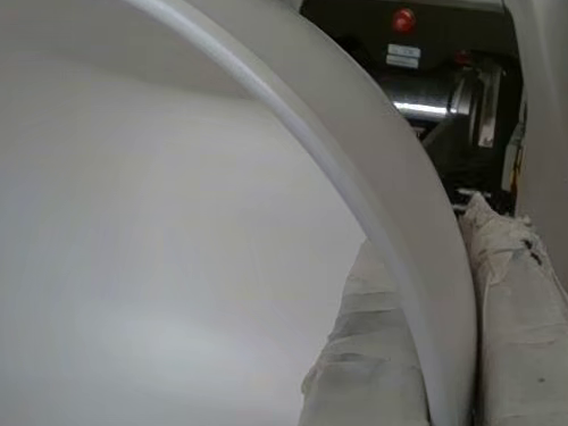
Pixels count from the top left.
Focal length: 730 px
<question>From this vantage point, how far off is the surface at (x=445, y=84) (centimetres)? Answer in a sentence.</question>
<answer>The camera is separated from the surface at (x=445, y=84) by 92.1 cm.</answer>
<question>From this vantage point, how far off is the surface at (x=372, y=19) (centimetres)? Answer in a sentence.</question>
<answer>The camera is separated from the surface at (x=372, y=19) by 89.9 cm.</answer>
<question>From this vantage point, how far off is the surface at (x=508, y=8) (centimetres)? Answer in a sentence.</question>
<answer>The camera is separated from the surface at (x=508, y=8) by 82.6 cm.</answer>
